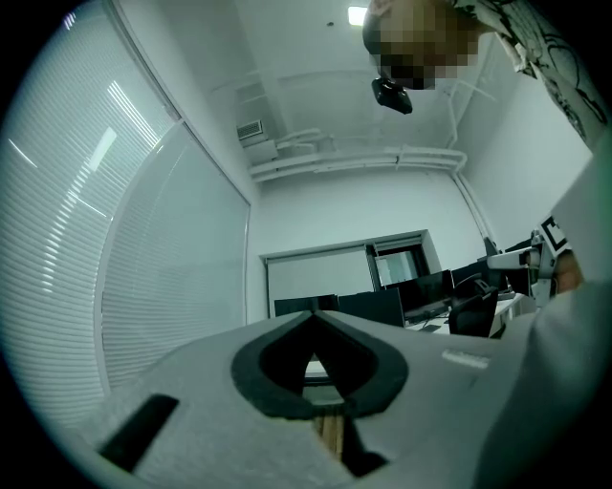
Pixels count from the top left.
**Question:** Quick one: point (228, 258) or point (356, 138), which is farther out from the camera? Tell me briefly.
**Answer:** The more distant is point (356, 138).

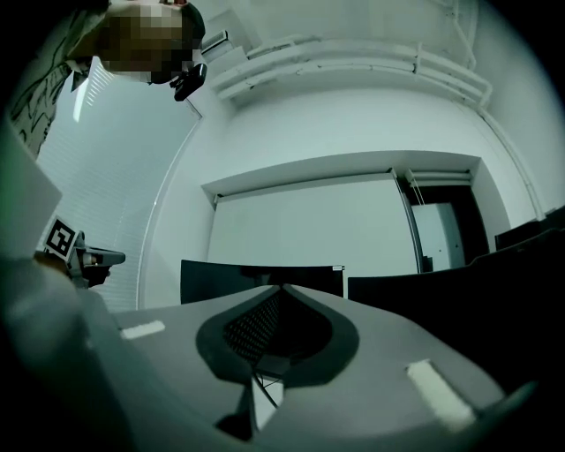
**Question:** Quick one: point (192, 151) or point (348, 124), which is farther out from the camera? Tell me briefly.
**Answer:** The more distant is point (192, 151).

